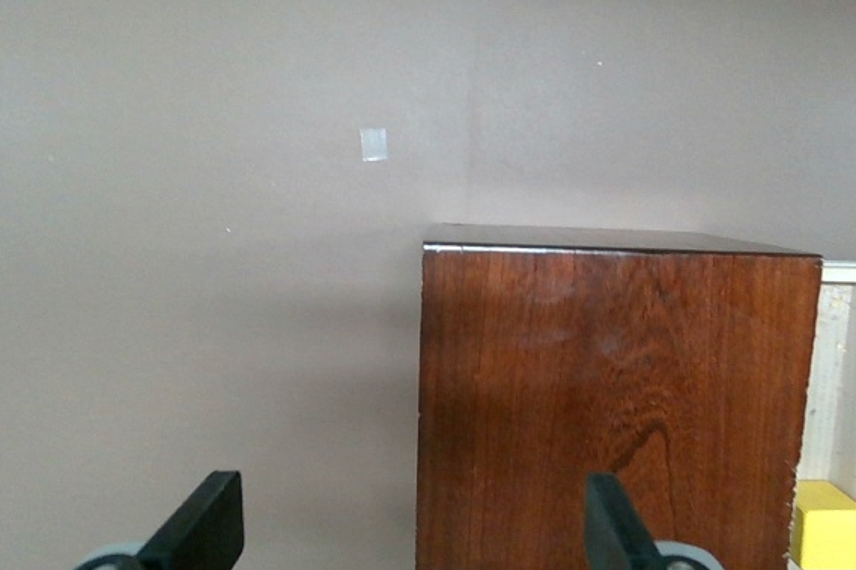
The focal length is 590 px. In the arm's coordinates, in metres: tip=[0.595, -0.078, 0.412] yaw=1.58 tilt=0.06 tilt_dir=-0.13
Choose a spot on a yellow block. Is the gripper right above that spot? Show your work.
Yellow block: at (829, 534)
Spot straight below the gripper: (438, 315)
Offset right in the picture ≈ 0.290 m
Offset up in the picture ≈ -0.186 m
Picture right, in the arm's axes = (cos(yaw), sin(yaw)) = (cos(1.58), sin(1.58)) = (-0.009, 1.000)
Picture up, in the arm's axes = (-sin(yaw), cos(yaw)) = (-1.000, -0.009)
Move = offset right × picture right + offset up × picture up = 0.290 × (-0.009, 1.000) + (-0.186) × (-1.000, -0.009) = (0.183, 0.292) m
Goal = tip + move = (0.595, -0.078) + (0.183, 0.292) = (0.778, 0.214) m
Distance to move = √(0.183² + 0.292²) = 0.345 m
Lined up (within 0.02 m)? 0.345 ≥ 0.02, so no
